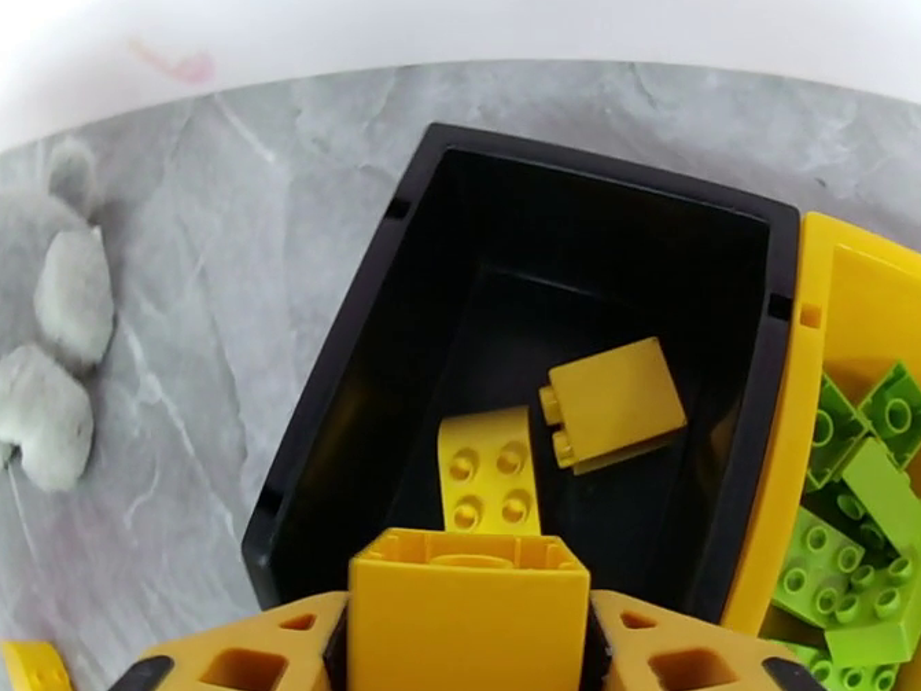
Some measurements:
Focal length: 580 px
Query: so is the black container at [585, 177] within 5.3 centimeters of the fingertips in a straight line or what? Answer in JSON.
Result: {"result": false}
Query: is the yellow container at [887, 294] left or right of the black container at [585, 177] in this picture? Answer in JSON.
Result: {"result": "right"}
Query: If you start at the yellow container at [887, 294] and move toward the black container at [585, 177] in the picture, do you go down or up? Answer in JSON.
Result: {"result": "up"}
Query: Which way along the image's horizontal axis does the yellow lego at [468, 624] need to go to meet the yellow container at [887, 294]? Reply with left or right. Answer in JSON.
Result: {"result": "right"}
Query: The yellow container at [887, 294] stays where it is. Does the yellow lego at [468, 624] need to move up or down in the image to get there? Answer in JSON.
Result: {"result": "up"}
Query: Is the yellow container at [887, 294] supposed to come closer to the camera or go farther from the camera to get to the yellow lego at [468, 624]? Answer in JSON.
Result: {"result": "closer"}
